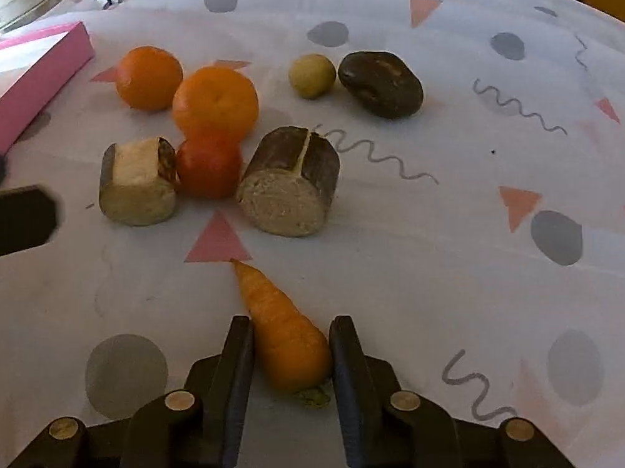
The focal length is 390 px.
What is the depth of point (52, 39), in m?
0.246
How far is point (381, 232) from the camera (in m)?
0.151
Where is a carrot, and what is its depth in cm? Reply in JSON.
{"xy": [293, 351], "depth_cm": 10.5}
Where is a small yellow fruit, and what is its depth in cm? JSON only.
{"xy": [311, 75], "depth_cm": 19.8}
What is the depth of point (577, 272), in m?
0.134
